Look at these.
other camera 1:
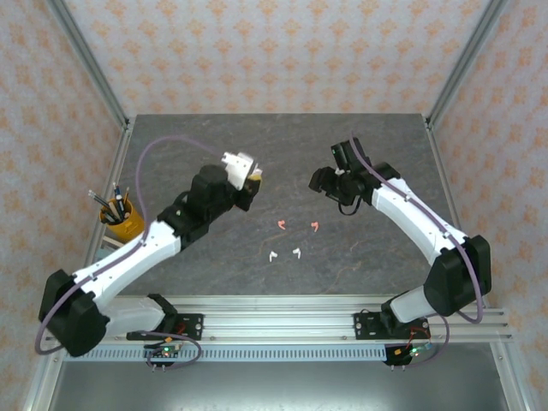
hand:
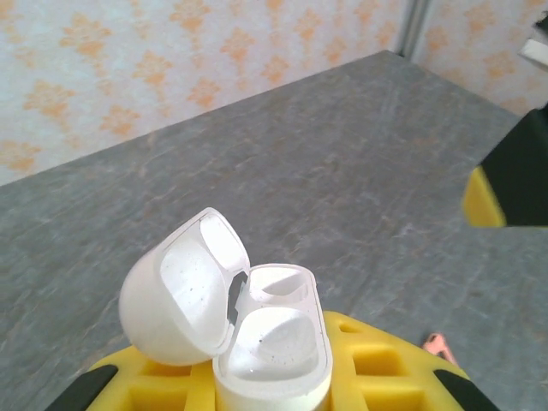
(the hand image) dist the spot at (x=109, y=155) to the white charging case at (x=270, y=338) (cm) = 52.6
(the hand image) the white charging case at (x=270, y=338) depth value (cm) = 6.2
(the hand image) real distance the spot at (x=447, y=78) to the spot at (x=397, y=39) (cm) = 14.0
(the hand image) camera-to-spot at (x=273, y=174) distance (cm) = 48.5
